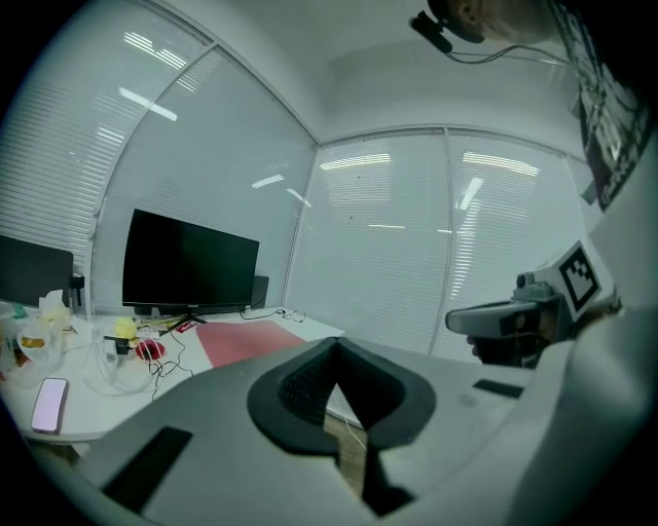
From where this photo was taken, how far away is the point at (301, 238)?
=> Roughly 50.8 inches
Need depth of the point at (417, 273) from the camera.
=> Roughly 33.8 inches
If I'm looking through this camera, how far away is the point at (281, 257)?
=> Roughly 48.4 inches
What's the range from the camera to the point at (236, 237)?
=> Roughly 28.3 inches
